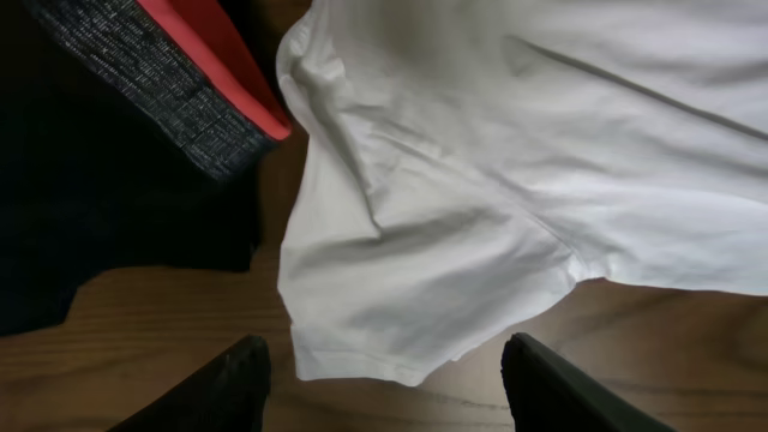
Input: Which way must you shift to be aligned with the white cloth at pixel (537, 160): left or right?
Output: right
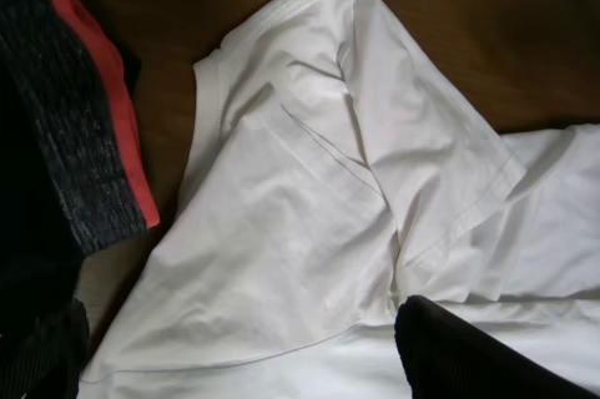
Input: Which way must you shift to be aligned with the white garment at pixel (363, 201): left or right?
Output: right
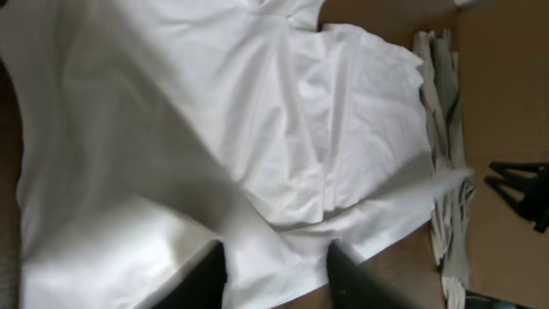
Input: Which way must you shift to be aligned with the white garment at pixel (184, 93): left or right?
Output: left
